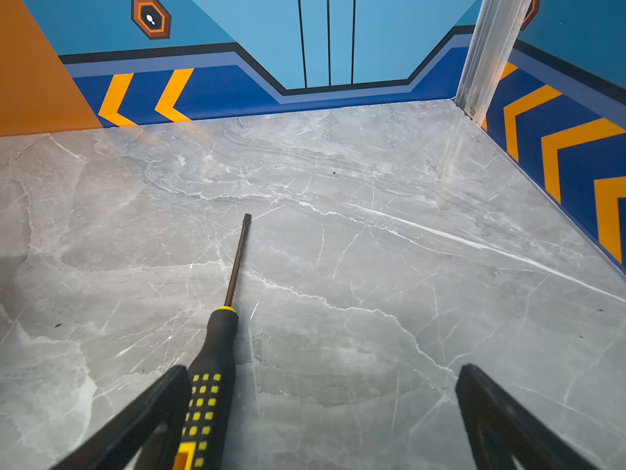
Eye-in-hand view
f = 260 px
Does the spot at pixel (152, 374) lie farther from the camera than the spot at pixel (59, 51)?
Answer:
no
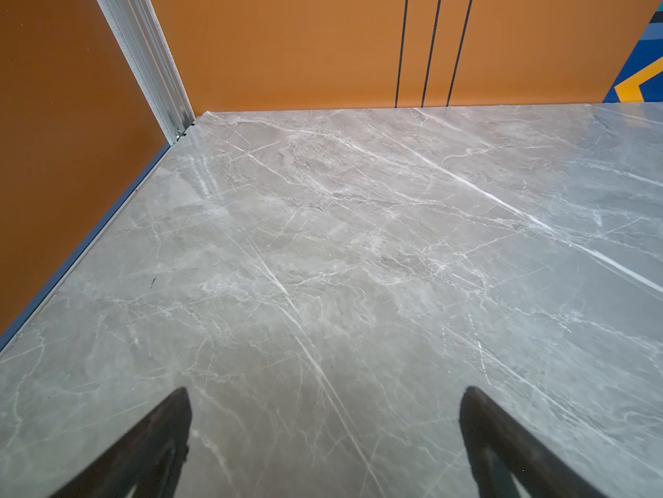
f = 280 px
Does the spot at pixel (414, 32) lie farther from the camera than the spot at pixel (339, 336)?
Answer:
yes
